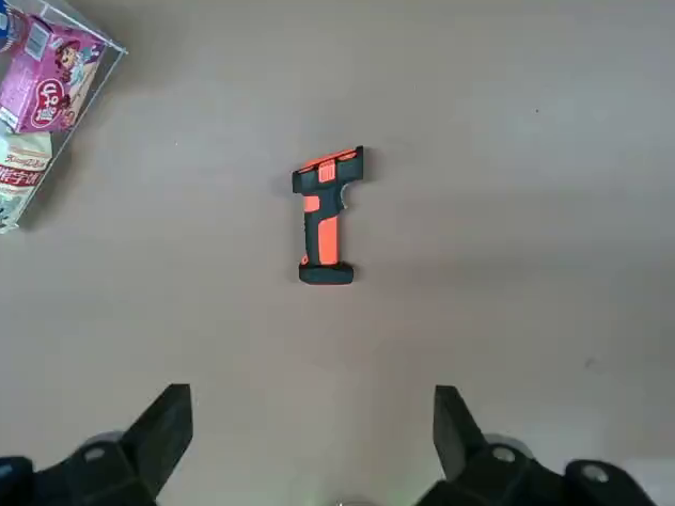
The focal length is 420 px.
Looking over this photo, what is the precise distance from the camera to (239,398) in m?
0.668

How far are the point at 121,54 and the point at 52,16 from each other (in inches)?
3.19

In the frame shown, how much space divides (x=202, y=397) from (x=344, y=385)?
233 millimetres

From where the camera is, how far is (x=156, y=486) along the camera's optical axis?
11.2cm

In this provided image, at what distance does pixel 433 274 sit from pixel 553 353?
22.6 cm

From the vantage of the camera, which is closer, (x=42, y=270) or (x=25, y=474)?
(x=25, y=474)

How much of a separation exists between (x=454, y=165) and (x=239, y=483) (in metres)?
0.624

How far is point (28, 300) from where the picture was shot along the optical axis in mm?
648

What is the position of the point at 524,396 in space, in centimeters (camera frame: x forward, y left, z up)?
(64.5, -29.4, -22.6)

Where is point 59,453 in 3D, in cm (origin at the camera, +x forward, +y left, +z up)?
(70.0, 47.7, -34.4)

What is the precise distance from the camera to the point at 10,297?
0.647m

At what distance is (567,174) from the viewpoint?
0.583 metres

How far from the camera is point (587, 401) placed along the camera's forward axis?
0.641 m

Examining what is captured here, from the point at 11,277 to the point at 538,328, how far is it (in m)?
0.818

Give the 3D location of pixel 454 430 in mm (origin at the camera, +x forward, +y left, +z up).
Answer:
(109, -31, -47)

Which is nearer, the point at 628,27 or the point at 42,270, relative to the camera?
the point at 628,27

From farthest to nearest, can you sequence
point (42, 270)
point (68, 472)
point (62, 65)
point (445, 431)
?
1. point (42, 270)
2. point (62, 65)
3. point (445, 431)
4. point (68, 472)

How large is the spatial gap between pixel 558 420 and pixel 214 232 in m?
0.612

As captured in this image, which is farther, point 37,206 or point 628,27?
point 37,206

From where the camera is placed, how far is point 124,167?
603 millimetres

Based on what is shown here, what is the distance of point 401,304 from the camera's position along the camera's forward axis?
0.626 m

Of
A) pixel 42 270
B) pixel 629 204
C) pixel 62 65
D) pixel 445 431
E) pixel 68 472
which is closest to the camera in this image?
pixel 68 472

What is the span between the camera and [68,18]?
0.515 meters
